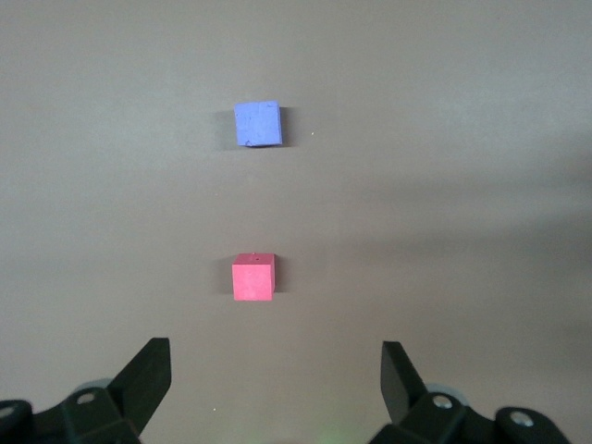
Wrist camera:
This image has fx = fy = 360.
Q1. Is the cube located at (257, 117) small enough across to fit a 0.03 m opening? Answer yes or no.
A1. No

